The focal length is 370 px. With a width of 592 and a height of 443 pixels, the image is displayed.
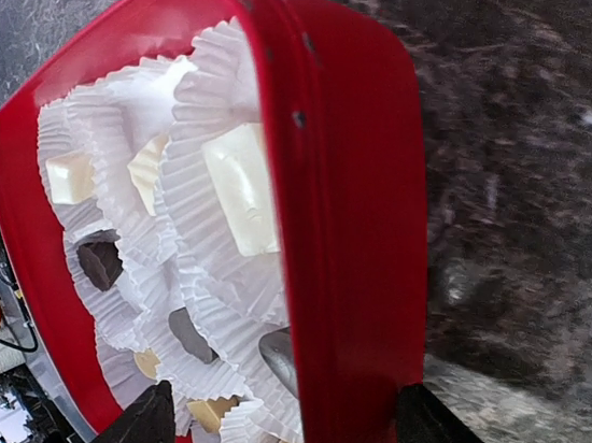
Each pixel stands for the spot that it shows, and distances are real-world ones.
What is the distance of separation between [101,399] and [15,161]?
0.15 m

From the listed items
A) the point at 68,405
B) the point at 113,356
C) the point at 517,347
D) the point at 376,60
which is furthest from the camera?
the point at 68,405

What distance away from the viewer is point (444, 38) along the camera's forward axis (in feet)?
0.25

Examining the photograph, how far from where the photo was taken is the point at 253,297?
0.344ft

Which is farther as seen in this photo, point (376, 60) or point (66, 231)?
point (66, 231)

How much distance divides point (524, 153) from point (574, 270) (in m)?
0.03

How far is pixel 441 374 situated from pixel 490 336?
2.3 centimetres

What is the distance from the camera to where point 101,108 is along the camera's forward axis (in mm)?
125

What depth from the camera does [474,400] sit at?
10.2 centimetres

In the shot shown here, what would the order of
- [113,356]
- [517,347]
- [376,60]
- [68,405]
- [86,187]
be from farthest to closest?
[68,405]
[113,356]
[86,187]
[517,347]
[376,60]

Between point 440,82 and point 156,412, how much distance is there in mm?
109

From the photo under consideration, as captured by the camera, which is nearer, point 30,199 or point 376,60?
point 376,60

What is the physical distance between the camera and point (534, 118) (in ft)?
0.24

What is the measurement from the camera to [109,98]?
0.406ft

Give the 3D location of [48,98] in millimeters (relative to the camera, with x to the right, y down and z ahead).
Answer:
(-109, -55, 132)

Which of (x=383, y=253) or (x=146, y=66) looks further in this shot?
(x=146, y=66)

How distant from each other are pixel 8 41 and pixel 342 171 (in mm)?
340

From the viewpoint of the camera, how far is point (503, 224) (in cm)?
8.4

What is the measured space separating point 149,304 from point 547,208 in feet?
0.50

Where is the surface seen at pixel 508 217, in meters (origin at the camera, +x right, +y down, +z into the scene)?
(0.054, -0.001, 0.082)

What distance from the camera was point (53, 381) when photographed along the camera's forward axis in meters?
0.52

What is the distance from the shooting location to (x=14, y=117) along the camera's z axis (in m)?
0.13

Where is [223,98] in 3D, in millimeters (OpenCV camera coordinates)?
(-19, -32, 92)
